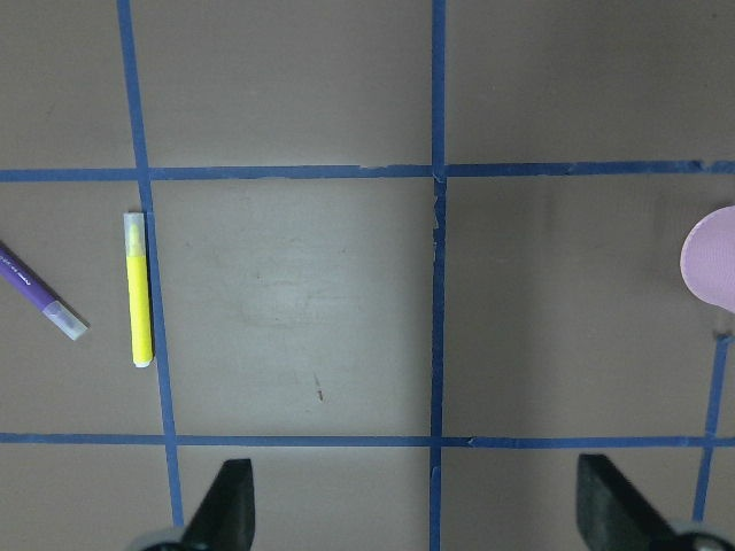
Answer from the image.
How far to the left or right of where the gripper is pointing is the purple pen? Roughly is fine. Use a full sentence.
To line the gripper up with the purple pen, it needs to move 32 cm left.
How far must the end effector move forward until its tips are level with the purple pen? Roughly is fine. Use a full sentence.
Along where the gripper points, the separation between its tips and the purple pen is 29 cm.
